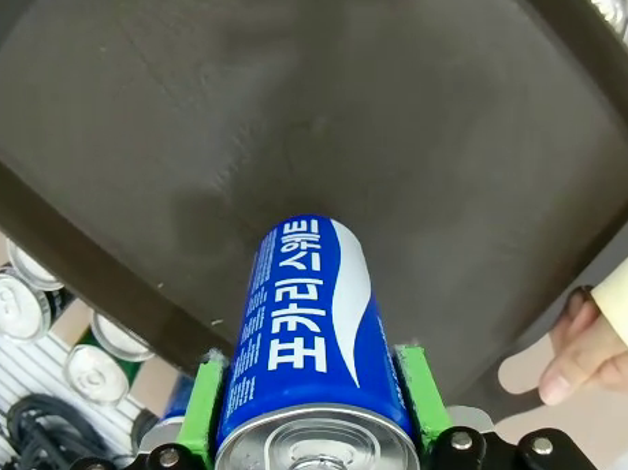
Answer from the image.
1. which is nearer, the surface at (95, 346) or the surface at (401, 67)
The surface at (401, 67).
2. Which is the more faraway one, the surface at (590, 34) or the surface at (56, 465)?
The surface at (56, 465) sits farther back.
3. What's the distance between the surface at (56, 465) and the surface at (552, 43)? Roughly is fine.
The distance is about 84 cm.
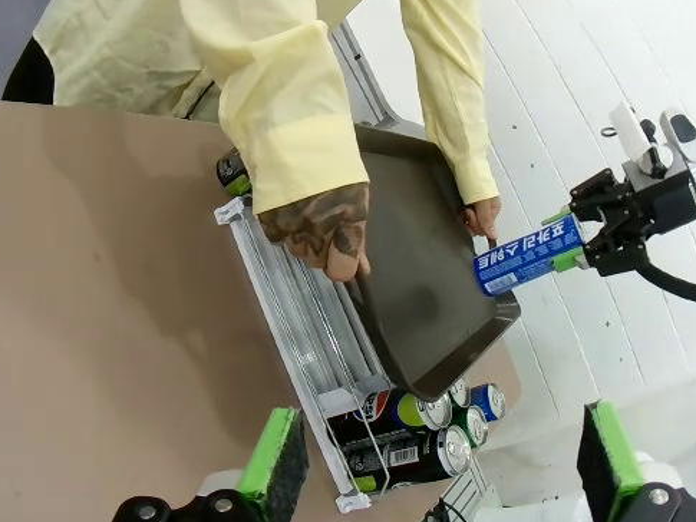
4. which is nearer, the surface at (469, 472) or the surface at (415, 369)
The surface at (415, 369).
5. Which is the more faraway one, the surface at (502, 261) or the surface at (511, 347)?
The surface at (511, 347) sits farther back.
6. What's the distance between the surface at (81, 456) and the surface at (502, 261)? Roughly is fine.
The distance is about 47 cm.
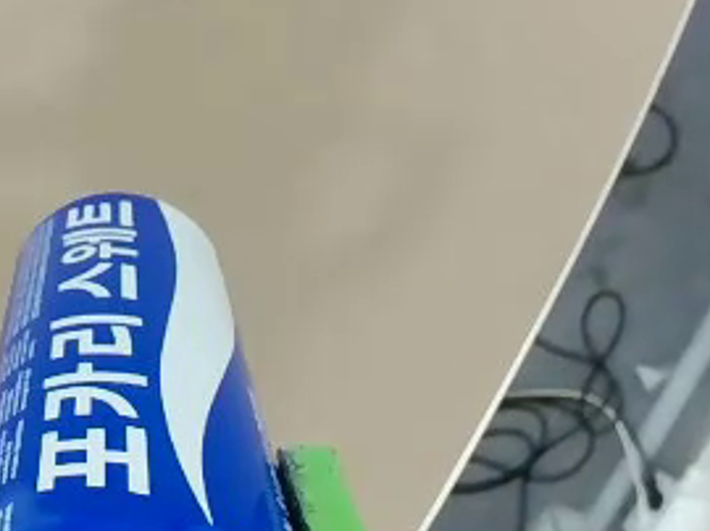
7. which is nearer, the surface at (493, 513) or the surface at (435, 300)
The surface at (435, 300).
8. What's the distance between the surface at (677, 11) and the surface at (435, 300)? Roughly is fine.
The distance is about 19 cm.
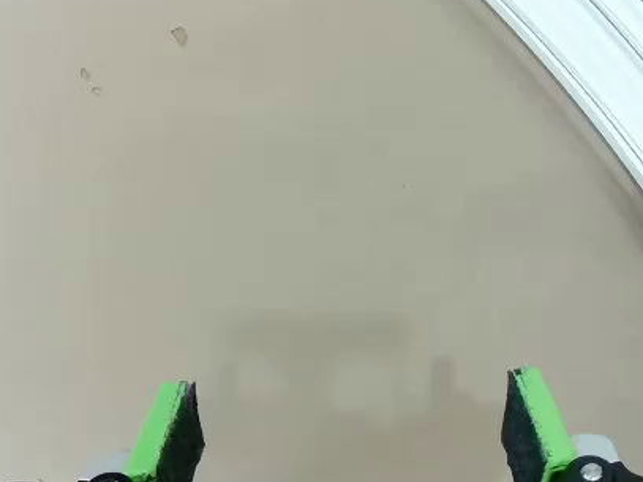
9. which is nearer, the surface at (629, 361) or the surface at (97, 348)
The surface at (629, 361).
10. What's the distance between the surface at (97, 348) and the surface at (403, 24)? Roughly is fine.
The distance is about 22 cm.
